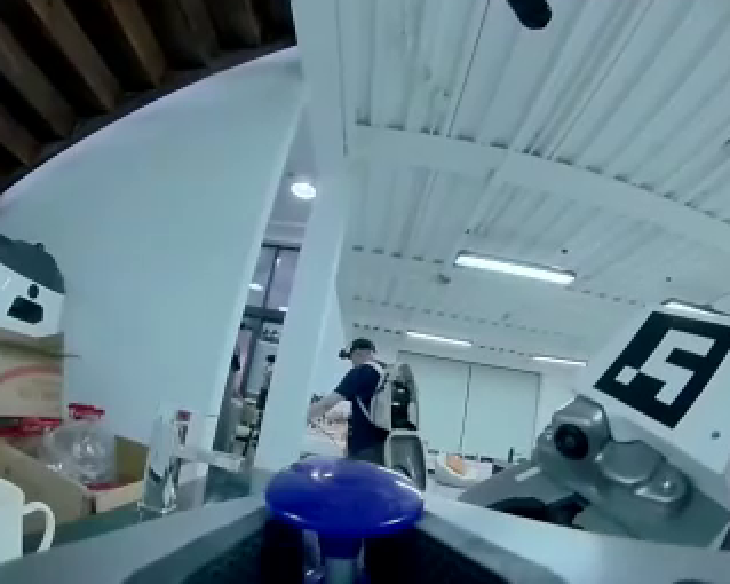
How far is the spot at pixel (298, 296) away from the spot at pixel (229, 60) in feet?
Straight line: 4.6 ft.
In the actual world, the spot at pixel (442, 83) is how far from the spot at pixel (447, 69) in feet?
roughly 0.3 ft
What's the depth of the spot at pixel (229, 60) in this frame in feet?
Roughly 5.0 ft from the viewpoint.
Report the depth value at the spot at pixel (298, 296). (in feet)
I'd estimate 7.2 ft.
